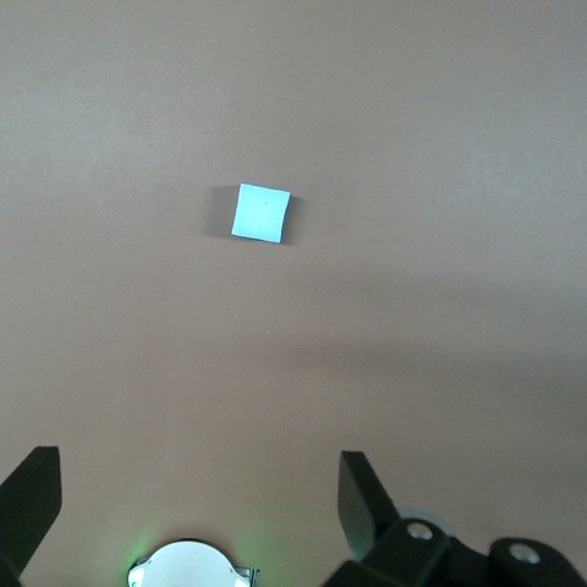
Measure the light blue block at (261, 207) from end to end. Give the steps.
True size ≈ 6.1 cm
Edge pixels: (256, 239), (265, 189)
Size in the image = √((265 - 256)² + (239 - 189)²) = 51 px
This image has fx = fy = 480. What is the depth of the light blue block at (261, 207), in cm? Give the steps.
Distance from the camera = focal length · true size / size in the image = 480 · 6.1 / 51 = 57.4 cm
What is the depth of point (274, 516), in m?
0.717
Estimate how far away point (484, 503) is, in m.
0.705
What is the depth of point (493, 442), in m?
0.684
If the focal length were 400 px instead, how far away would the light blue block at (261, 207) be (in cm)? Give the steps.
Distance from the camera = focal length · true size / size in the image = 400 · 6.1 / 51 = 47.8 cm
